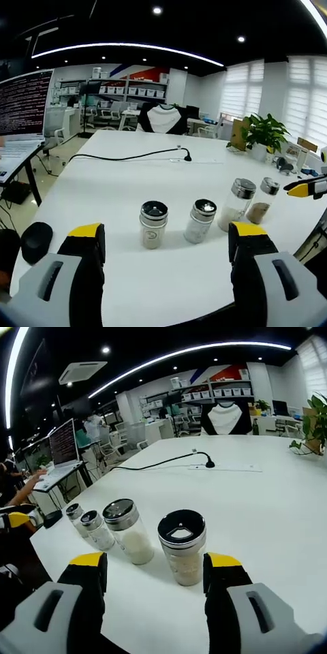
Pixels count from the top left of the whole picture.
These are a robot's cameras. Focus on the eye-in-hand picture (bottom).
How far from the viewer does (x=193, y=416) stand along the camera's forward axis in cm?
422.1

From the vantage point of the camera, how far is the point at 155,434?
3.561 meters

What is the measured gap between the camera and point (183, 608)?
160mm

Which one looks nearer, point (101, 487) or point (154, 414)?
point (101, 487)

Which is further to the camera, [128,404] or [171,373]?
[128,404]

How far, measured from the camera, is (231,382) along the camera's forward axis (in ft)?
11.029

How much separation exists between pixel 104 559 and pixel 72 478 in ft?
7.964

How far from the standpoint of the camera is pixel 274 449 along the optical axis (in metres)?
0.565

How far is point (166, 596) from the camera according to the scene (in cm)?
18.3

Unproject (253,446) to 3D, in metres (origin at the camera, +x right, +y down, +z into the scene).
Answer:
(0.498, -0.240, 0.654)

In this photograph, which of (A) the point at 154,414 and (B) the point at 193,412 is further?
(A) the point at 154,414

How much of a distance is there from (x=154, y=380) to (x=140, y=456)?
5661 millimetres

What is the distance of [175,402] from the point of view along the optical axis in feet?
11.055

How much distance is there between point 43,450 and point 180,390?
18.306ft

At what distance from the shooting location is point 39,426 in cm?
351.4

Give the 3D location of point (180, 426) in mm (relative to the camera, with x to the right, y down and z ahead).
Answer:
(635, -2244, 4688)

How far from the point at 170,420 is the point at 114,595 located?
14.592 feet
